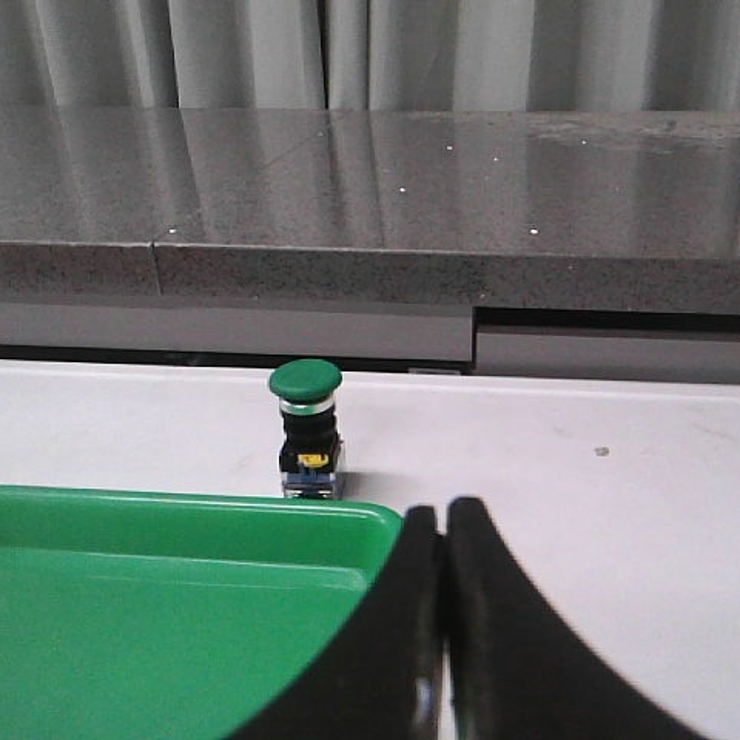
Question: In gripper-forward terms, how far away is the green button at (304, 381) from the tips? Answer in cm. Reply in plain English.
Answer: In the gripper's forward direction, the gap from the tips to the green button at (304, 381) measures 26.6 cm.

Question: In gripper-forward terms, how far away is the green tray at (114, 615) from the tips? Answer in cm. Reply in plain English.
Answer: In the gripper's forward direction, the gap from the tips to the green tray at (114, 615) measures 18.6 cm.

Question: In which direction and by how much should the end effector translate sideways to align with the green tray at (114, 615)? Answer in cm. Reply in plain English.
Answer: Measured left/right from the fingertips, the green tray at (114, 615) sits 15.2 cm left.

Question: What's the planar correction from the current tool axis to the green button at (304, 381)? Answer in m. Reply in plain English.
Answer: To line the gripper up with the green button at (304, 381) in its own frame, it should move 0.074 m left and 0.082 m down.

